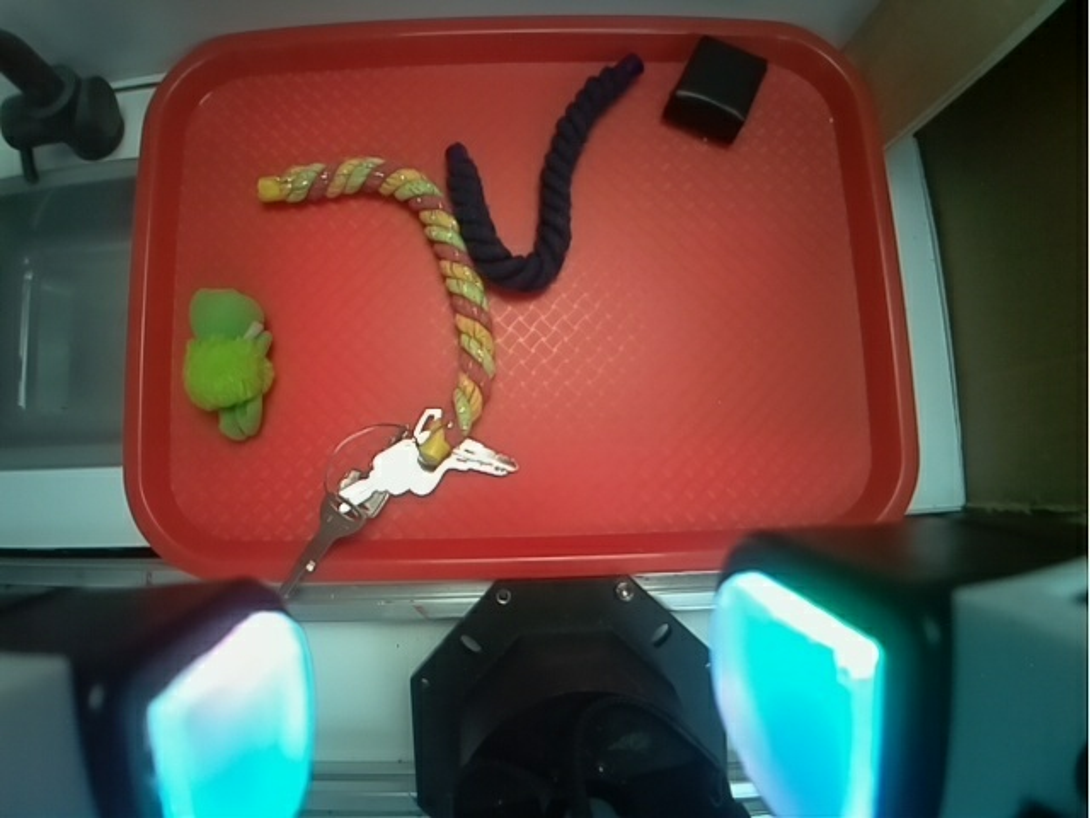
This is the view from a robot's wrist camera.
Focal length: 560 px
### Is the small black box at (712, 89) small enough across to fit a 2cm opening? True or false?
False.

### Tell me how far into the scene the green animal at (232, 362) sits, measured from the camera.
28.7cm.

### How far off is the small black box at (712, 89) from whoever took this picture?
30.1cm.

